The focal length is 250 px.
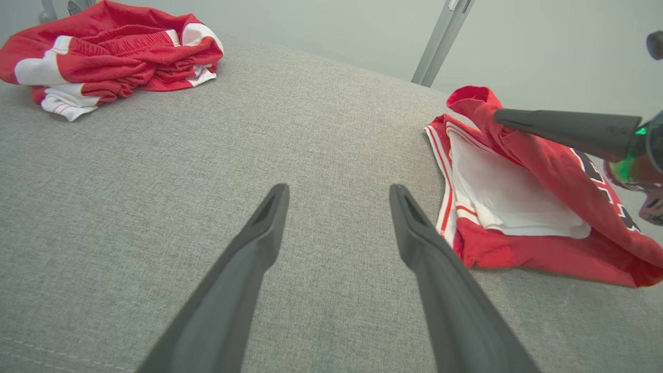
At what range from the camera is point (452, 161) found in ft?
0.84

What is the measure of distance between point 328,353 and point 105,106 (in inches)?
11.42

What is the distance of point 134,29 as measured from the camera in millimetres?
293

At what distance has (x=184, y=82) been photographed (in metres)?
0.28

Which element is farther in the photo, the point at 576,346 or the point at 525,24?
the point at 525,24

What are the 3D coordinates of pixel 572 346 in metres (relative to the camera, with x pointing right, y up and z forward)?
(0.185, -0.130, 0.181)

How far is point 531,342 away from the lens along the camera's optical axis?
0.580 feet

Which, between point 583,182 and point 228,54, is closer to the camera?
point 583,182

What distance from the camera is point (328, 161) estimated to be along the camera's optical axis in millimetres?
242

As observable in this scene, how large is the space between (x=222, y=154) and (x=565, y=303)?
0.32 m

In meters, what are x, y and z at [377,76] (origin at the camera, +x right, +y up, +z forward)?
(0.081, 0.172, 0.428)

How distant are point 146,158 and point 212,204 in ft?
0.24

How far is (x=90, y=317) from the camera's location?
140 millimetres

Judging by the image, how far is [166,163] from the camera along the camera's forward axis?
0.20 meters

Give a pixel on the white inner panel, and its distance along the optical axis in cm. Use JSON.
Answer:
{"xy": [509, 192], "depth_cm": 23.0}

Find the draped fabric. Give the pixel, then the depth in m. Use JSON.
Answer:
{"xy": [518, 243], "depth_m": 0.205}

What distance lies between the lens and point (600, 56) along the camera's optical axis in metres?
0.65

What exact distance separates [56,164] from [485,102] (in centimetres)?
35.8
